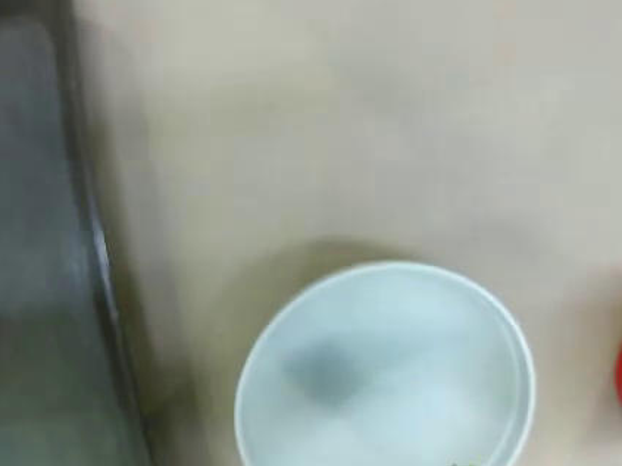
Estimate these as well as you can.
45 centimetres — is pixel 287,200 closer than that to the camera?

Yes

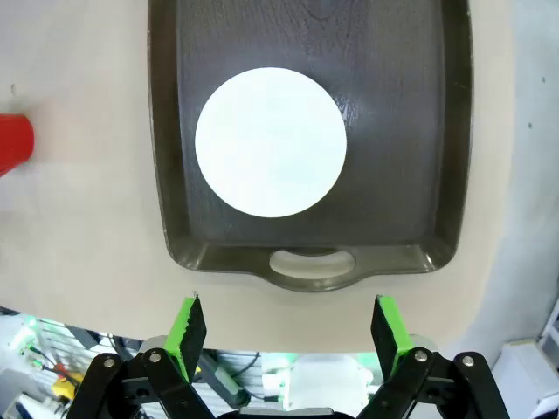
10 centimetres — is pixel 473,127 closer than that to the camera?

No

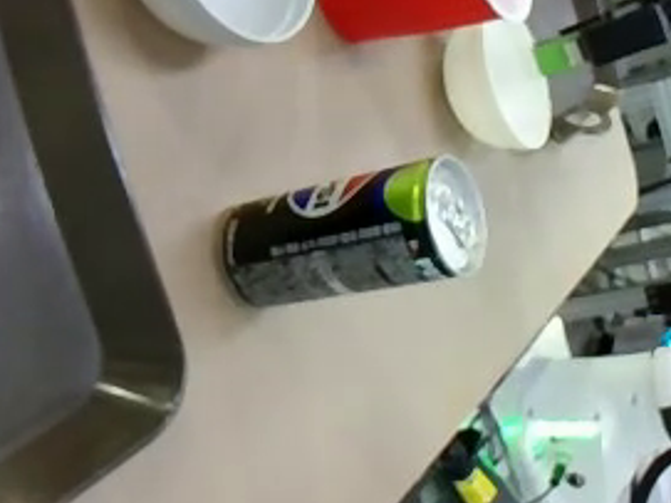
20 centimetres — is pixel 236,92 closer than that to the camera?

No

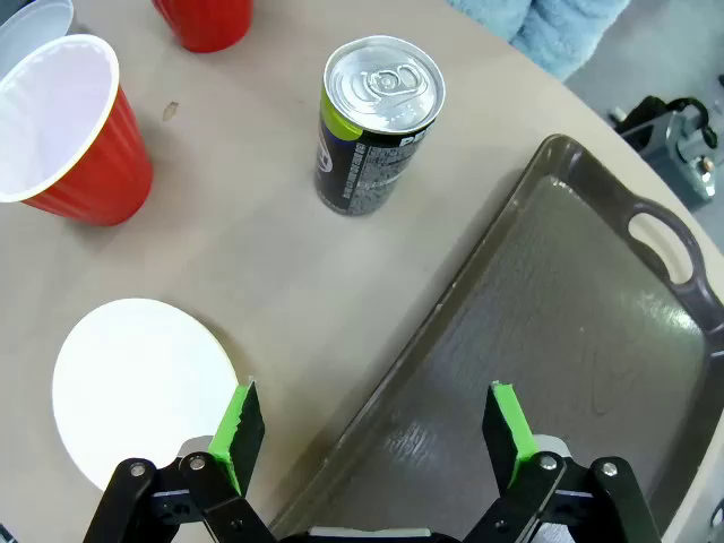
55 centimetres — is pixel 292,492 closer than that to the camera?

Yes

